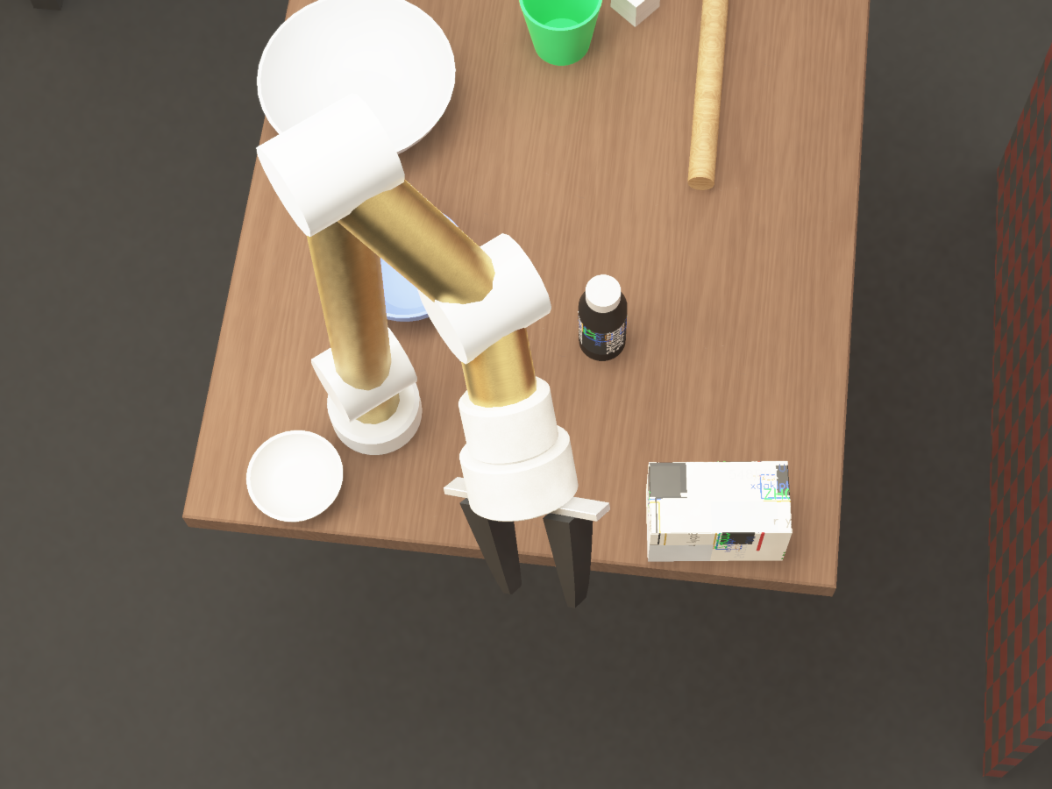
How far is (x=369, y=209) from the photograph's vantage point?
3.507ft

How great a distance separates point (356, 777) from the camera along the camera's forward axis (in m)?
2.119

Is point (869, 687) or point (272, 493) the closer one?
point (272, 493)

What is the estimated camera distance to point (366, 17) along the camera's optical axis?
169.7 centimetres

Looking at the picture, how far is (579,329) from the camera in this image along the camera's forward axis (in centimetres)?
156.3

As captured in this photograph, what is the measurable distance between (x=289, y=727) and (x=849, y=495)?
2.492ft

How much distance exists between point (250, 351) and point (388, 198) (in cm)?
56.1

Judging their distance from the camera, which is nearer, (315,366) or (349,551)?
(315,366)

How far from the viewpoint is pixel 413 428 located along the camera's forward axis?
5.080 ft

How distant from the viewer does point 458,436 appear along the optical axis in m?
1.563

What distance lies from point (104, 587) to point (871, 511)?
976 mm

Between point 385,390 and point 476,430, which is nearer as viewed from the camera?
point 476,430

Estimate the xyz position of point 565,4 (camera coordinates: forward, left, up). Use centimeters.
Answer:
(170.7, -3.9, 37.9)

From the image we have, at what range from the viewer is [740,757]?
2113 millimetres

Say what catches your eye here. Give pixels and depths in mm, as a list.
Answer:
- box [718, 511]: 1447 mm
- cup [561, 39]: 1651 mm

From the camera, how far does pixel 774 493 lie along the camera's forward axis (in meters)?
1.451

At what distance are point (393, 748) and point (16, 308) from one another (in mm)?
799

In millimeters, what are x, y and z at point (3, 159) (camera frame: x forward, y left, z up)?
(2465, 735, 331)
